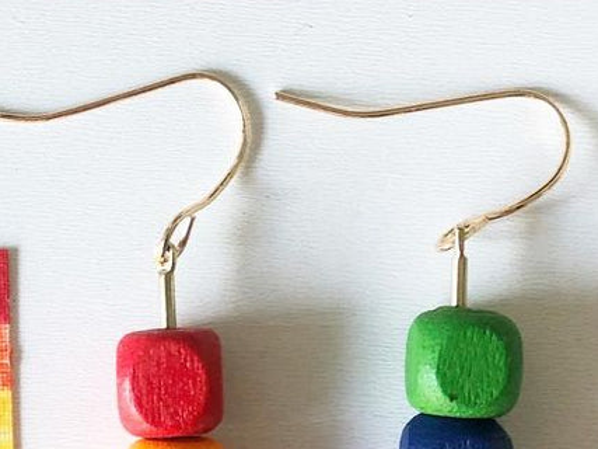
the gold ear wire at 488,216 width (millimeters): 25
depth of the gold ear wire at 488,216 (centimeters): 16.5
